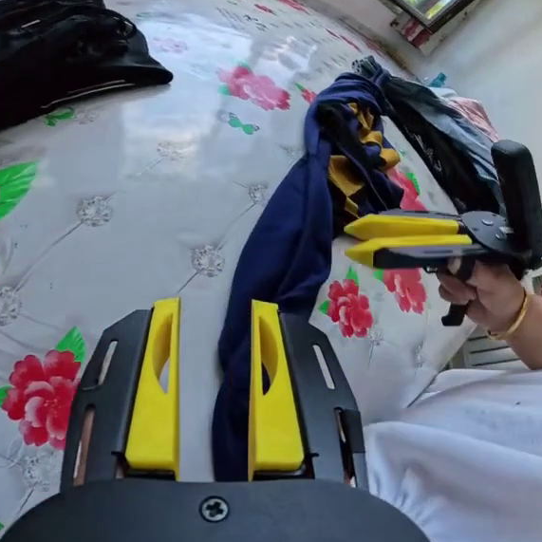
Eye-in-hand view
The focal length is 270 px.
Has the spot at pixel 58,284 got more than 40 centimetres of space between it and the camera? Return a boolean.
False
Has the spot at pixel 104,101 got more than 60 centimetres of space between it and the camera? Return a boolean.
False
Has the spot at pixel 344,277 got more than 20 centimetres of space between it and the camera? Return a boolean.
True
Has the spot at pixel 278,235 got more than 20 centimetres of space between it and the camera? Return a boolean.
True
